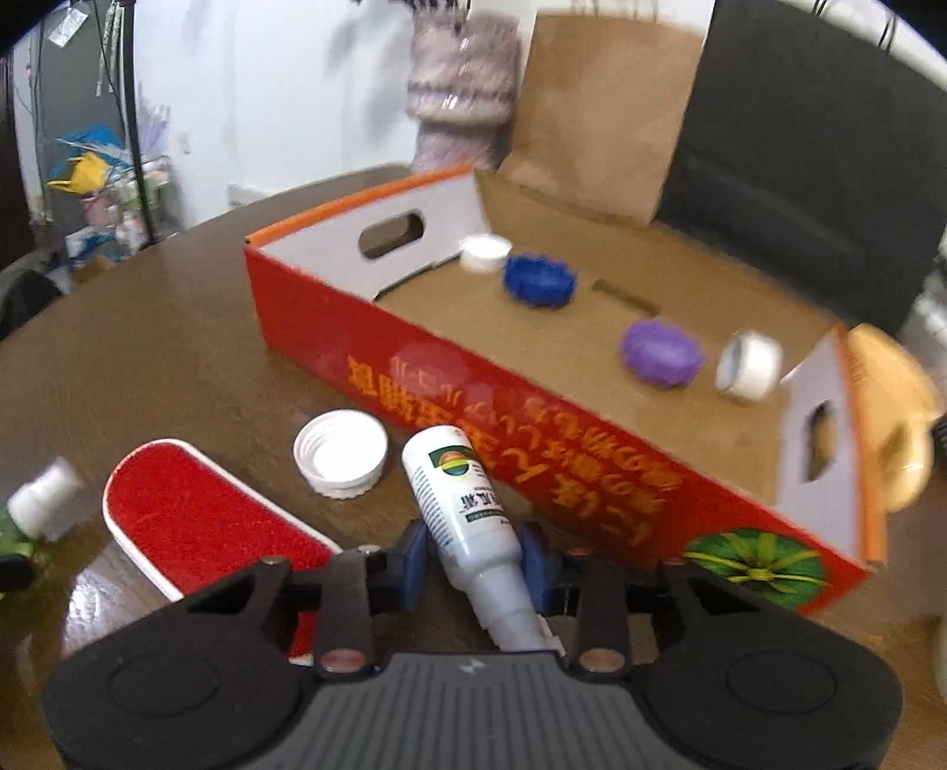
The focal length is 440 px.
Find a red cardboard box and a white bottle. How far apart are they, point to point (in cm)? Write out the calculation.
Red cardboard box: pixel (646, 471), depth ≈ 14.2 cm
White bottle: pixel (478, 546), depth ≈ 12.4 cm
Offset in the image plane ≈ 6.0 cm
Depth offset = 14.2 - 12.4 = 1.8 cm
Distance = √(offset in the image plane² + depth offset²) = √(6.0² + 1.8²) = 6.3 cm
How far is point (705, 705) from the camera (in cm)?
4.3
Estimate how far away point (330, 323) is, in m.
0.20
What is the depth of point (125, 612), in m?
0.13
